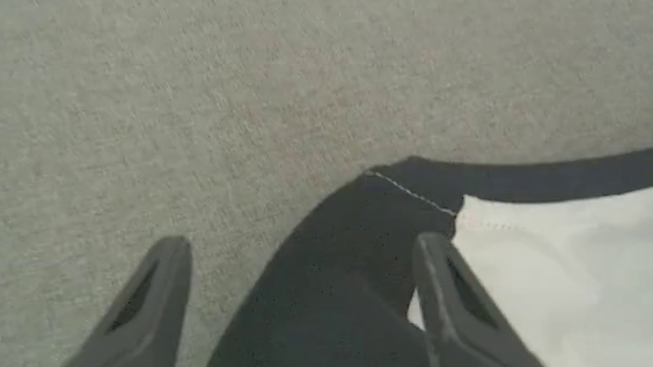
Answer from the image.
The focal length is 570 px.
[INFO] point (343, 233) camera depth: 0.197 m.
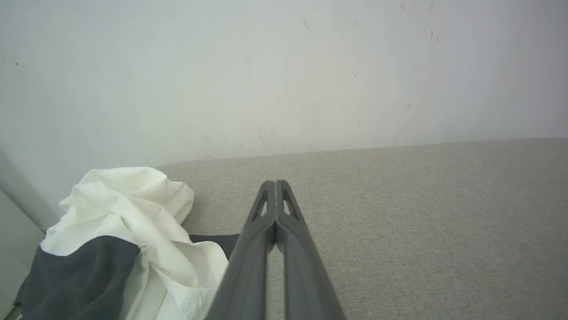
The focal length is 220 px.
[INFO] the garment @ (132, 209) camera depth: 0.199 m.
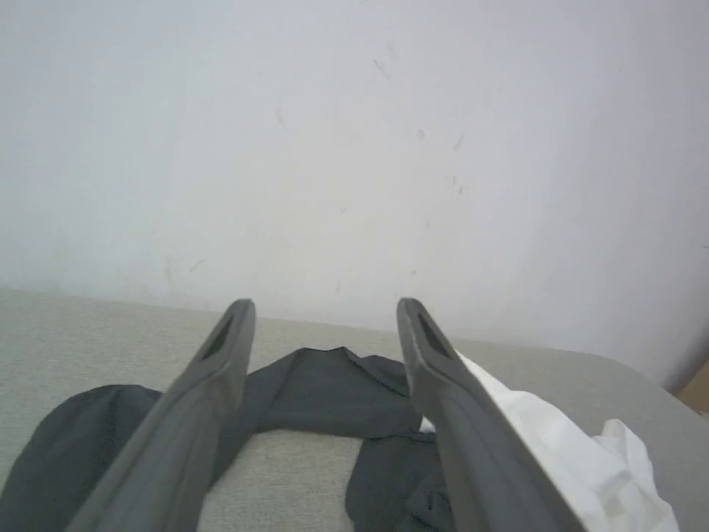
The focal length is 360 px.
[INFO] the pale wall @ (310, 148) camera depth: 0.495 m.
